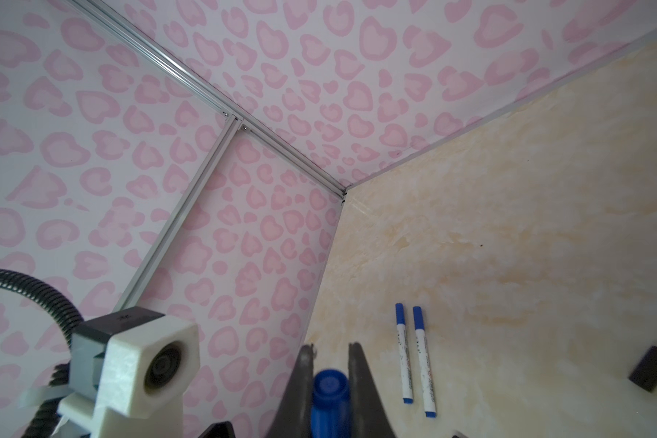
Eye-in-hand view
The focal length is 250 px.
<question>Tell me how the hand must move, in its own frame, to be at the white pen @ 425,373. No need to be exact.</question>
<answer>The white pen @ 425,373 is 139 mm to the right, 244 mm down and 152 mm forward.</answer>
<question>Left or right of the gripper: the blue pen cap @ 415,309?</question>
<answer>From what I can see, right.</answer>
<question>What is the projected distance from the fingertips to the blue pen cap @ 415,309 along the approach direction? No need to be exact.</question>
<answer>I'd say 234 mm.</answer>
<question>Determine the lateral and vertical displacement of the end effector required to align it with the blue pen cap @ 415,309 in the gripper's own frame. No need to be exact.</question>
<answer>In gripper coordinates, pointing the fingers straight at the blue pen cap @ 415,309 calls for a shift of 148 mm to the right and 215 mm down.</answer>
